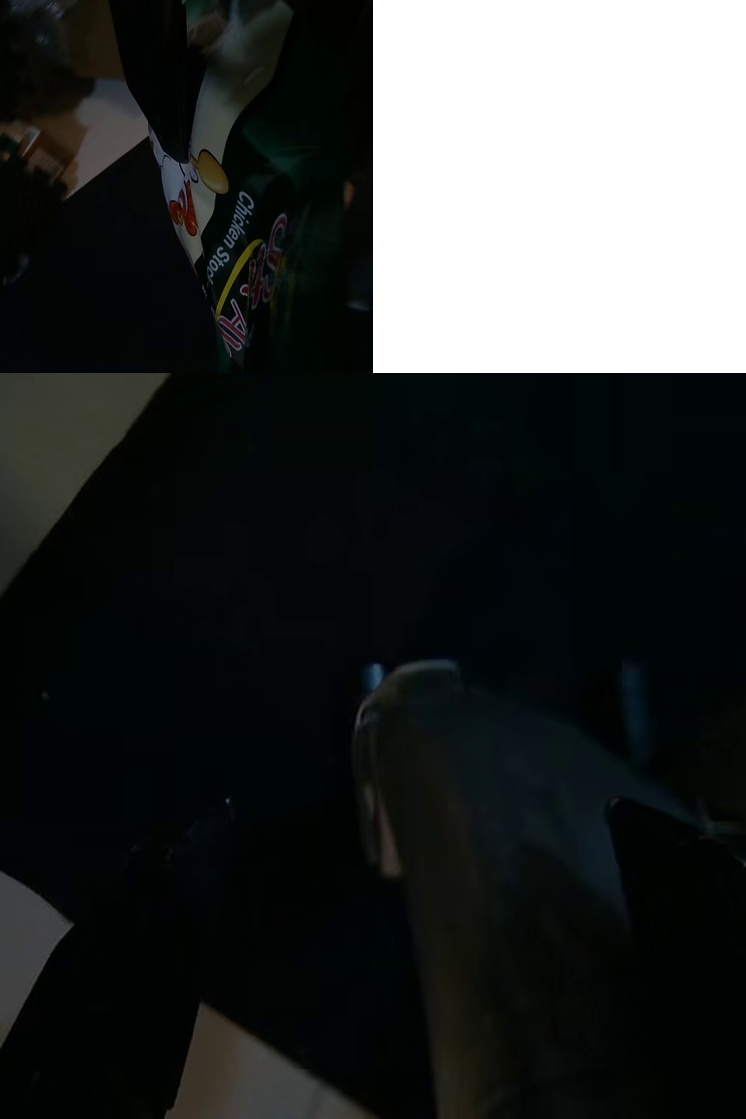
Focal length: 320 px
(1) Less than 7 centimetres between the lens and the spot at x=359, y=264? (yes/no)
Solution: No.
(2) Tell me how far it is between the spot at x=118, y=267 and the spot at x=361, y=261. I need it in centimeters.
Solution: 7.4
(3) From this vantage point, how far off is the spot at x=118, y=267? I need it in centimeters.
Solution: 9.9
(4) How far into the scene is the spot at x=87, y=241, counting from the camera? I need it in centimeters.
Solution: 10.2
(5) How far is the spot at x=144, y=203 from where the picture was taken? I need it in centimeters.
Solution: 10.4
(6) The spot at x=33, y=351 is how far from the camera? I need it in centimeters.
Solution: 9.4
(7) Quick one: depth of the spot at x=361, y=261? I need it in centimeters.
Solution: 9.4
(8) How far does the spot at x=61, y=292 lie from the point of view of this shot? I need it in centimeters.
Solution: 9.8
